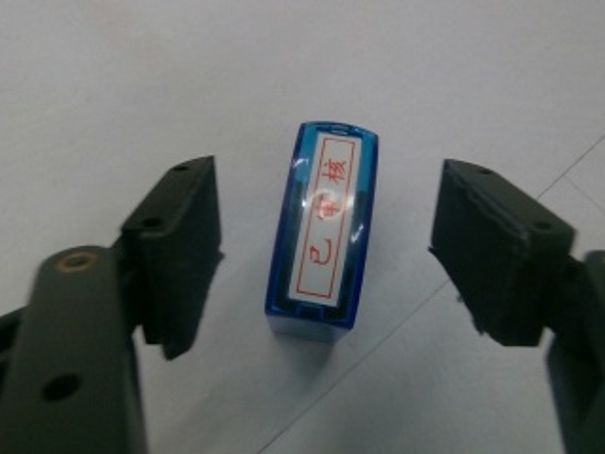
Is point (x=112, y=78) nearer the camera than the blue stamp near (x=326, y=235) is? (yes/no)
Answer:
no
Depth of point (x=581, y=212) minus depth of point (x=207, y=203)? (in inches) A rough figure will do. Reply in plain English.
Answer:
The camera's distance to point (x=581, y=212) is greater than its distance to point (x=207, y=203) by 2 inches.
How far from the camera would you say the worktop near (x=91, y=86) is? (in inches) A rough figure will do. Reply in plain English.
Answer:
The distance between the camera and the worktop near (x=91, y=86) comes out to 6 inches.
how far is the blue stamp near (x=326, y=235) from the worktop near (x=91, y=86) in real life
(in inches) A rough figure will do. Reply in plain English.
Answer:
The estimated distance from the blue stamp near (x=326, y=235) to the worktop near (x=91, y=86) is 5 inches.
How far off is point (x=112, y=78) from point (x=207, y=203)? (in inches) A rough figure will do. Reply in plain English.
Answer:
The 3D distance between point (x=207, y=203) and point (x=112, y=78) comes to 4 inches.
